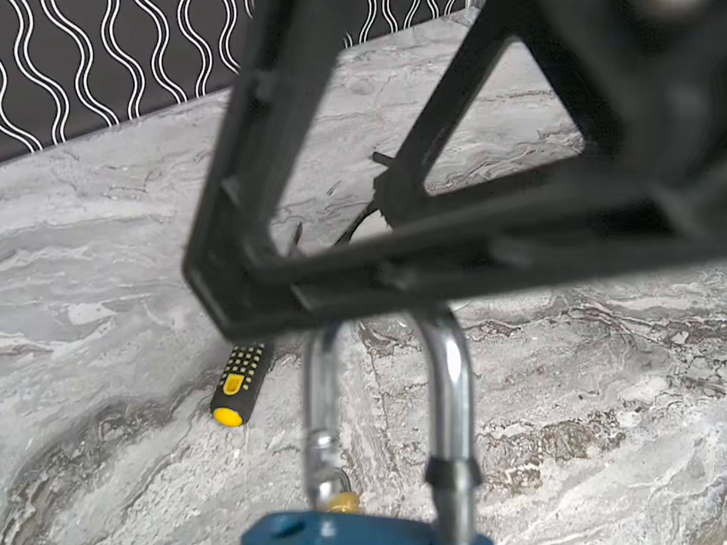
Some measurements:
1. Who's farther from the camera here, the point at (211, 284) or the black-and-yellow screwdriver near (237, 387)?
The black-and-yellow screwdriver near (237, 387).
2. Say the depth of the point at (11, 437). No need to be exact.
Roughly 330 mm.
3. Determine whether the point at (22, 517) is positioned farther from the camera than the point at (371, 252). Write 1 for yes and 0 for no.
1
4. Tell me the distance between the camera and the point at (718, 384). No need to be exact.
Roughly 365 mm.
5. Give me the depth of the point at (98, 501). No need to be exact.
Roughly 305 mm.
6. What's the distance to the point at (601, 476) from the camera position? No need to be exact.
Roughly 319 mm.
